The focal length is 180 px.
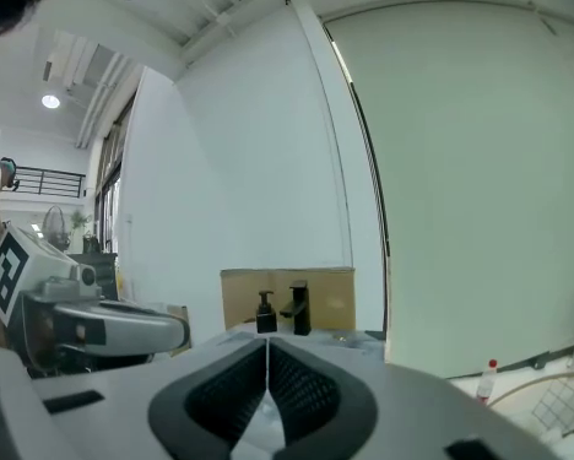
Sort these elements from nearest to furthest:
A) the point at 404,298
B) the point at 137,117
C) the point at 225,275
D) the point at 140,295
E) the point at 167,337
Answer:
the point at 167,337
the point at 404,298
the point at 225,275
the point at 140,295
the point at 137,117

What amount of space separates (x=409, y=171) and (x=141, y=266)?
1915 millimetres

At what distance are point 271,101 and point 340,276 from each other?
0.836m

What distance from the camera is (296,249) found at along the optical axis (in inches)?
27.60

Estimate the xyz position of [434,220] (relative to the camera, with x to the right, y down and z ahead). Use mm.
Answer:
(565, -47, 620)

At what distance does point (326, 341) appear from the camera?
477mm

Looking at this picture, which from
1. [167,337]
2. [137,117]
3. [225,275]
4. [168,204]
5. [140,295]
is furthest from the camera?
[137,117]

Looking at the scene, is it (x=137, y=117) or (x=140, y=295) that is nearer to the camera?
(x=140, y=295)

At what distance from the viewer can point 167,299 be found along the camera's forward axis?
1.075m

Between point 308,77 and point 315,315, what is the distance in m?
1.000

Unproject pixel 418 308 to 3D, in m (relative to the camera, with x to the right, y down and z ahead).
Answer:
(0.515, 0.289, 0.604)

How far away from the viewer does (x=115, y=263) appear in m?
0.945

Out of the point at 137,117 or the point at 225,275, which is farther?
the point at 137,117

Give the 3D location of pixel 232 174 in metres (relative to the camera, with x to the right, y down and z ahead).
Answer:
(-0.263, -0.275, 0.870)

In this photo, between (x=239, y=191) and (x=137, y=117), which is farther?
(x=137, y=117)

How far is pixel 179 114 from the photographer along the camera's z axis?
3.839 ft

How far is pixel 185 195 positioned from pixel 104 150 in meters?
5.206

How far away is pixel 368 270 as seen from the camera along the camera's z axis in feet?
1.838

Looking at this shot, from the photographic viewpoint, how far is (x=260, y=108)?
0.829m

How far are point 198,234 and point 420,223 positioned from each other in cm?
105.0

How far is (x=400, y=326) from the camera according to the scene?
2.030 ft

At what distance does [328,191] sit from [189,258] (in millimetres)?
835

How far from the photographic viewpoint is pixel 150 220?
4.058 ft
